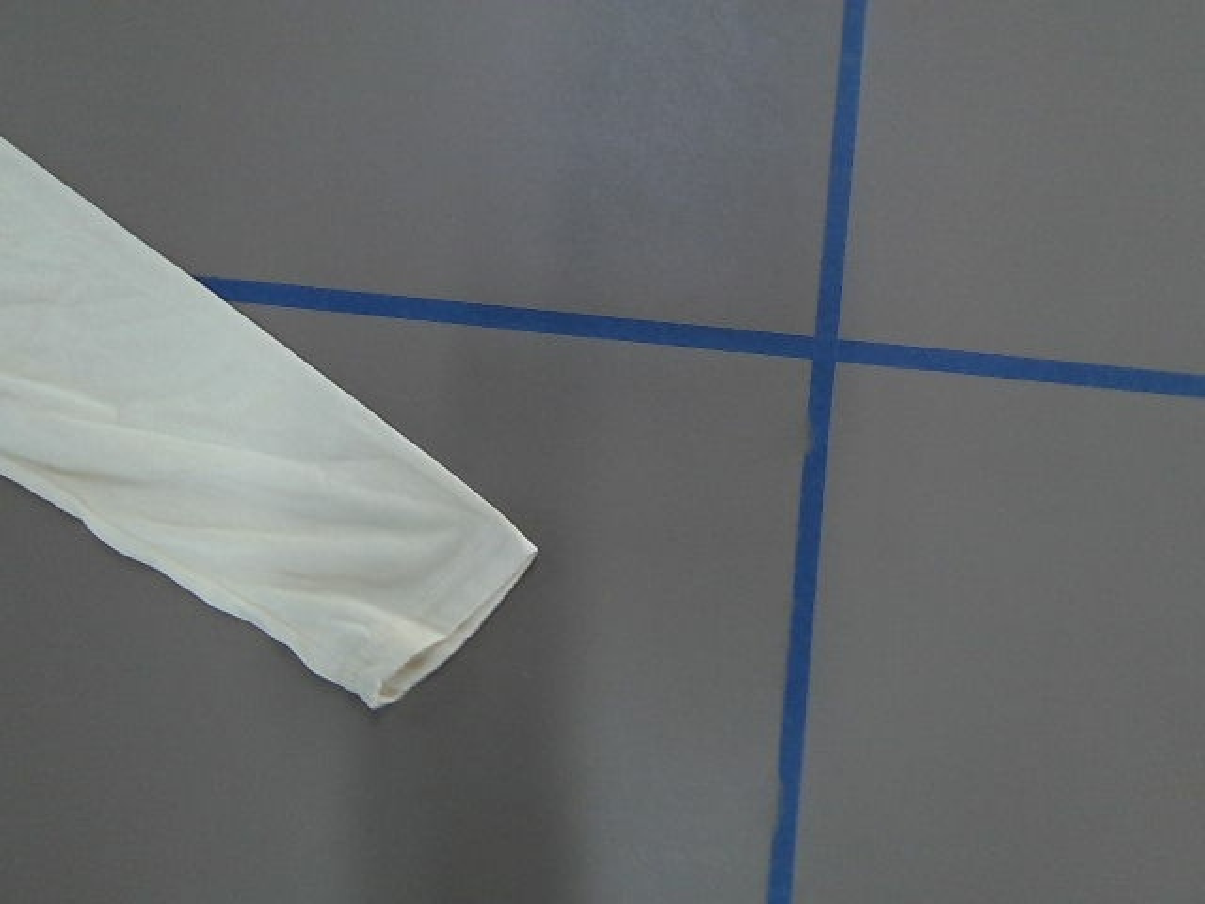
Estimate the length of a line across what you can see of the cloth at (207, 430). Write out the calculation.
Actual size ≈ 11.3 cm
Edges: (119, 551), (274, 339)
Apparent size = √((274 - 119)² + (551 - 339)²) = 263 px
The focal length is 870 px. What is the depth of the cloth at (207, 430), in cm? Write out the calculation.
Distance = focal length × actual size / apparent size = 870 × 11.3 / 263 = 37.4 cm
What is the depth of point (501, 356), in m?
0.381
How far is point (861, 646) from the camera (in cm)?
36.9
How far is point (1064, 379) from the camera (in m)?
0.376
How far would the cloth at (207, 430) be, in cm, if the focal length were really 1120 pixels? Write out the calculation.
Distance = focal length × actual size / apparent size = 1120 × 11.3 / 263 = 48.1 cm
